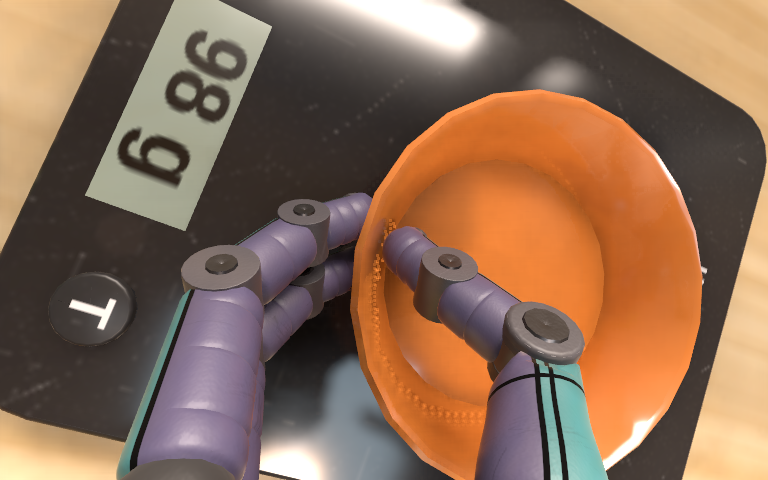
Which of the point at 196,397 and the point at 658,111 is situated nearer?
the point at 196,397

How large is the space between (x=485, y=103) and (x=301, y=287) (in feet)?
0.197

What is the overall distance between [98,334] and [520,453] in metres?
0.096

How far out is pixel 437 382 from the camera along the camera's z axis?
109 mm

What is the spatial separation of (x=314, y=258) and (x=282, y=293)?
0.40 inches

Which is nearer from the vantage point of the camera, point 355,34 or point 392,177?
point 392,177

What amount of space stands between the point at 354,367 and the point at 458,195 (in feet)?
0.190

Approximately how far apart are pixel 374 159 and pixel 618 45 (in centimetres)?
9.7

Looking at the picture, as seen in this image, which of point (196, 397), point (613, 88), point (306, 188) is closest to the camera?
point (196, 397)

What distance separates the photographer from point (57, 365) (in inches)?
3.60

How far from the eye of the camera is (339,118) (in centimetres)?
10.8

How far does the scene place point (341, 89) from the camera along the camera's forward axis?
109 millimetres

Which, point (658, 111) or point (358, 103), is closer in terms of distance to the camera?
point (358, 103)

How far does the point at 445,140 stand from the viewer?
93 millimetres

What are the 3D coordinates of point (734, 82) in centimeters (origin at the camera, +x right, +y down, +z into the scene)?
(15.5, -7.0, 16.8)

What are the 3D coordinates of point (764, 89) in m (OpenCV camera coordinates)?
(0.172, -0.068, 0.172)

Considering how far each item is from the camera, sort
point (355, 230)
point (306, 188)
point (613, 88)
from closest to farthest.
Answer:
point (355, 230) → point (306, 188) → point (613, 88)

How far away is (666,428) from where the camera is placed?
0.134 m

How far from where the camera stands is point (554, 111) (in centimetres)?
9.8

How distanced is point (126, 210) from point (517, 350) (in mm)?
96

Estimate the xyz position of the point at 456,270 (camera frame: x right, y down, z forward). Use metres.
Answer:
(0.015, 0.006, 0.078)

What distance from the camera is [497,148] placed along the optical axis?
109 mm

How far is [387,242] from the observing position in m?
0.090
